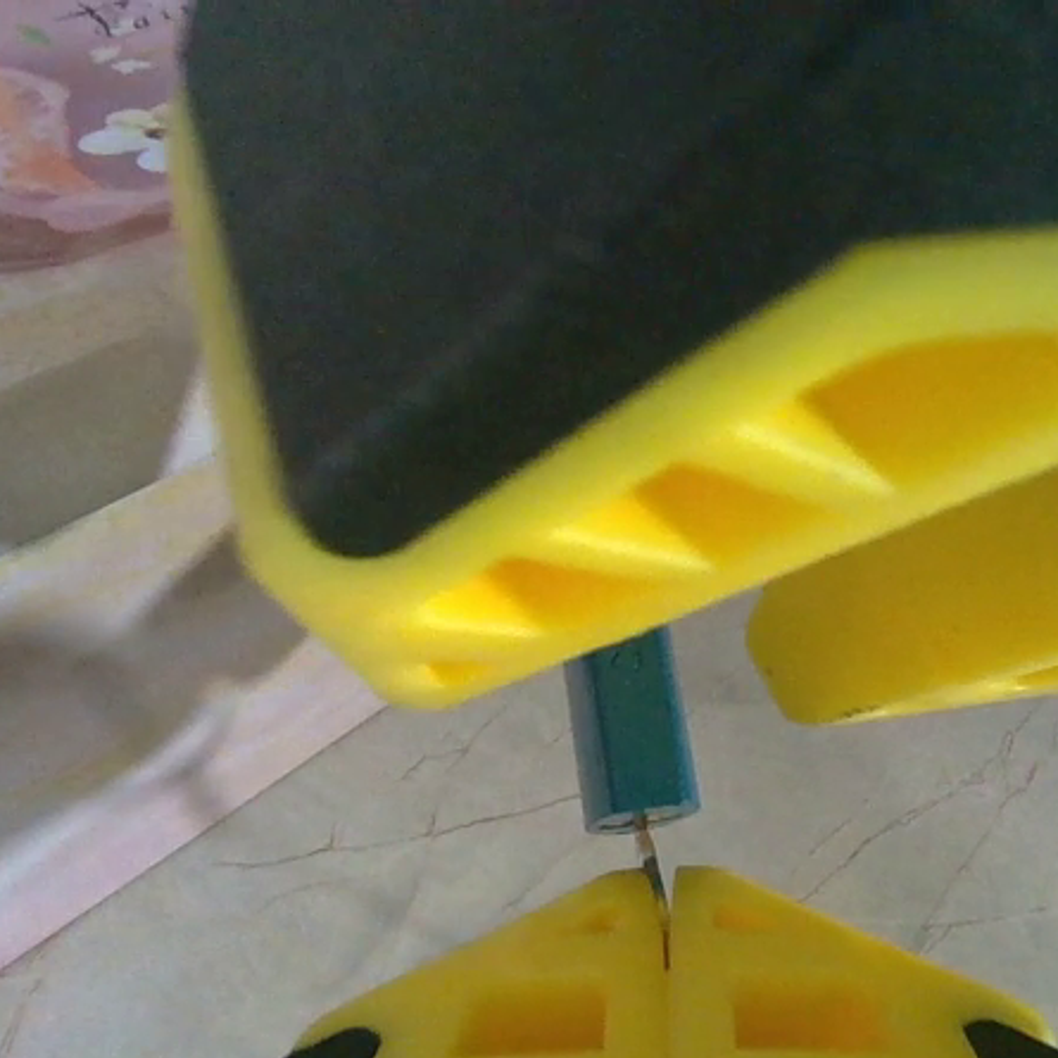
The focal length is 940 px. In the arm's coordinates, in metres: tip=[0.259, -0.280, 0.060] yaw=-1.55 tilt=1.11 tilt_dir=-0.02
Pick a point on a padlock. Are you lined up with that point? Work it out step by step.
Padlock: at (631, 740)
Spot straight below the gripper: (667, 926)
Offset right in the image ≈ -0.005 m
Offset up in the image ≈ 0.015 m
Image right, in the arm's axes = (cos(yaw), sin(yaw)) = (cos(-1.55), sin(-1.55)) = (0.021, -1.000)
Image up, in the arm's axes = (-sin(yaw), cos(yaw)) = (1.000, 0.021)
Move = offset right × image right + offset up × image up = -0.005 × (0.021, -1.000) + 0.015 × (1.000, 0.021) = (0.015, 0.005) m
Goal = tip + move = (0.259, -0.280) + (0.015, 0.005) = (0.274, -0.275) m
Length of the move = √(0.015² + 0.005²) = 0.016 m
Lined up (within 0.02 m)? 0.016 < 0.02, so yes
